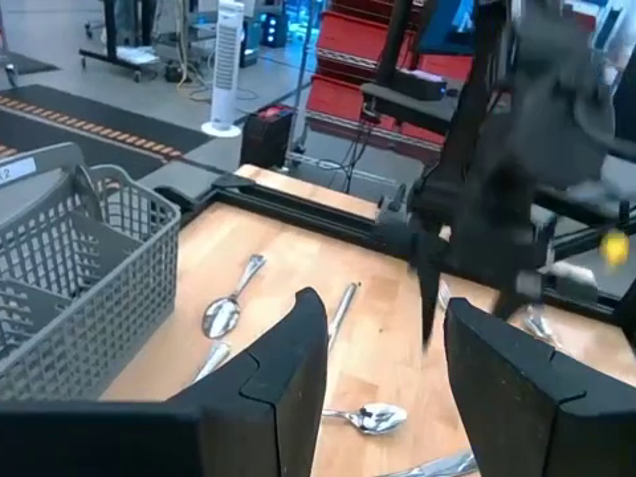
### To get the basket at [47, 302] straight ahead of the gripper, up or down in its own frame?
down

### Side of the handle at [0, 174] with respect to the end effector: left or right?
left

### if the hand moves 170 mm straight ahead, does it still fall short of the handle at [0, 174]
Yep

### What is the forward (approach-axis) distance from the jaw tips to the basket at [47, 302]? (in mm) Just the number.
212

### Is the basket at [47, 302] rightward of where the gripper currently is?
Nope

